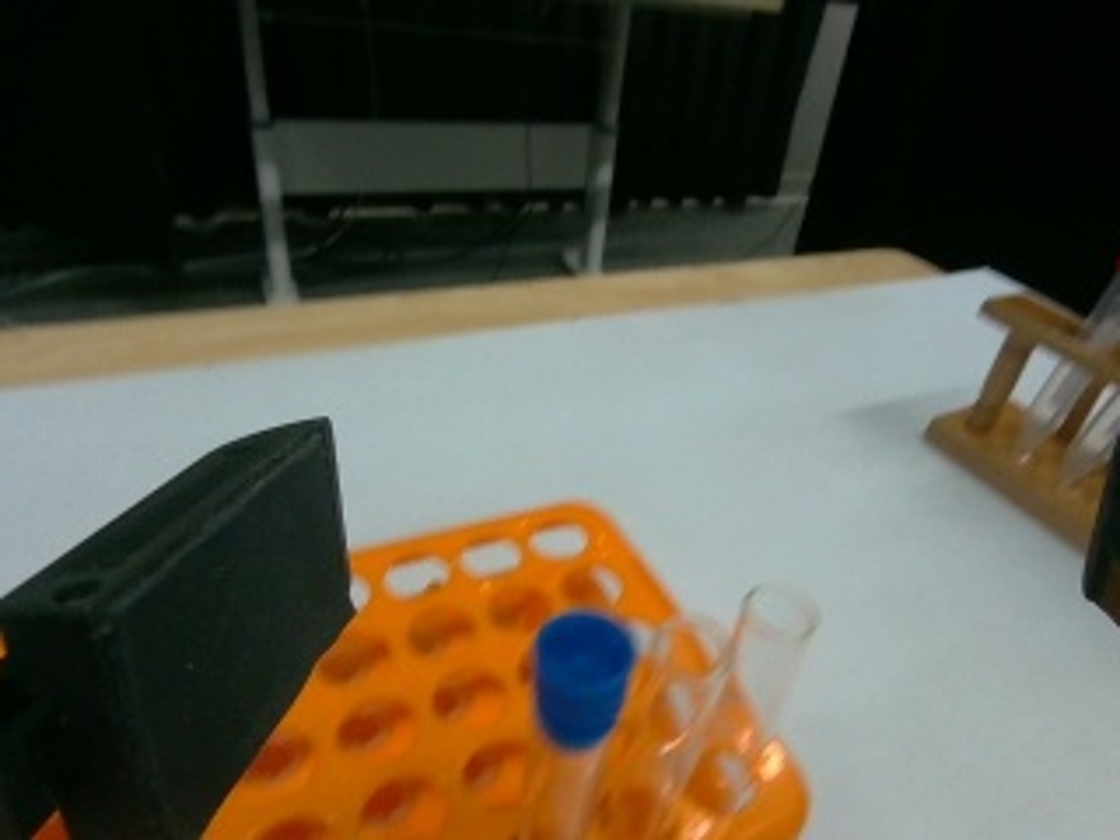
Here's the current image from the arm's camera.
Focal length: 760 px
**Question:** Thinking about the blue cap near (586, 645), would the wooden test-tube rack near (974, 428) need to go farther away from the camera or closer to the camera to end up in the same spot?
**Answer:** closer

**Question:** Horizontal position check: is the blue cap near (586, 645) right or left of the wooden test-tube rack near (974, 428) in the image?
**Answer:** left

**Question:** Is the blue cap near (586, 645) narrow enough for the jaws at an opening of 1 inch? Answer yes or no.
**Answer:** Yes.

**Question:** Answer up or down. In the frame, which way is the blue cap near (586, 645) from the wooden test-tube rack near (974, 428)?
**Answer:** down

